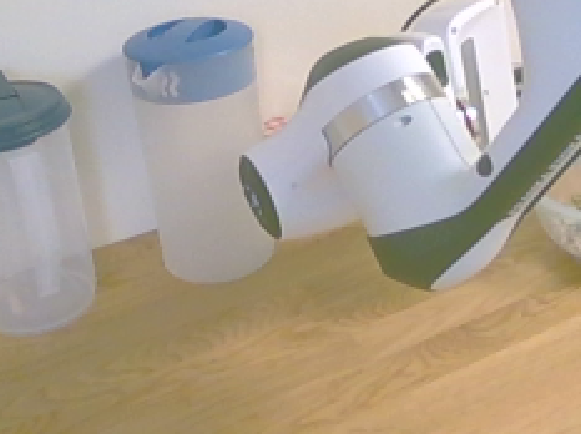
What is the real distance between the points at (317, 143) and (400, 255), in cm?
9.8
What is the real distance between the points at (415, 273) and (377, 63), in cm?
14.3
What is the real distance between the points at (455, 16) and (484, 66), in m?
0.058
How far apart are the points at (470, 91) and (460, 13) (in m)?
0.068
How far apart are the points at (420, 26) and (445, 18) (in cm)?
2.5
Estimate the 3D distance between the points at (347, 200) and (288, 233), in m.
0.051
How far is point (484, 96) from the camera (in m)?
0.834
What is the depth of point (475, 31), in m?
0.818
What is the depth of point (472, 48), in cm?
81.9
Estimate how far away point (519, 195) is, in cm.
59.9
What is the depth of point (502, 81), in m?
0.844
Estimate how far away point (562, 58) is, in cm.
53.3
